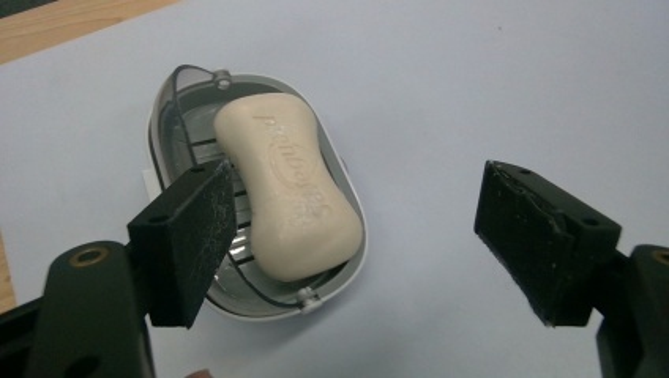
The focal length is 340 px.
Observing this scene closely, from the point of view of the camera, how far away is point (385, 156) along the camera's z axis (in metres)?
0.22

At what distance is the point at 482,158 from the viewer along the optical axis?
0.740ft

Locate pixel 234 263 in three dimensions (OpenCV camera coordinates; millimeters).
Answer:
(-44, 33, 150)

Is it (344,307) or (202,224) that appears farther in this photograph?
(344,307)

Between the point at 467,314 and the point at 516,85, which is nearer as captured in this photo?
the point at 467,314

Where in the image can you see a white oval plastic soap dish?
(335, 161)

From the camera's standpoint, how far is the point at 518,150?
0.751 feet

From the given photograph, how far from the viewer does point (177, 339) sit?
7.03 inches

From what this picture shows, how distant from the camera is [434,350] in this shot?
186 millimetres

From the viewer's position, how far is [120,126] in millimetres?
214

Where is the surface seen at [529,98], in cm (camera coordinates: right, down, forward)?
(13.9, -6.5, 24.3)

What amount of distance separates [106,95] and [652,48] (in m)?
0.39

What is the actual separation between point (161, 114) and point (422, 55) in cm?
18.0

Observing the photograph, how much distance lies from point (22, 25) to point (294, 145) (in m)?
0.22

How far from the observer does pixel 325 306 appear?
18.9cm

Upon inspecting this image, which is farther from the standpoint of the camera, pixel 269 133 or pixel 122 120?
pixel 122 120

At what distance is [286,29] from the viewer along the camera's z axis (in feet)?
0.81

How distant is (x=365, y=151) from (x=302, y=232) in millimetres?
92
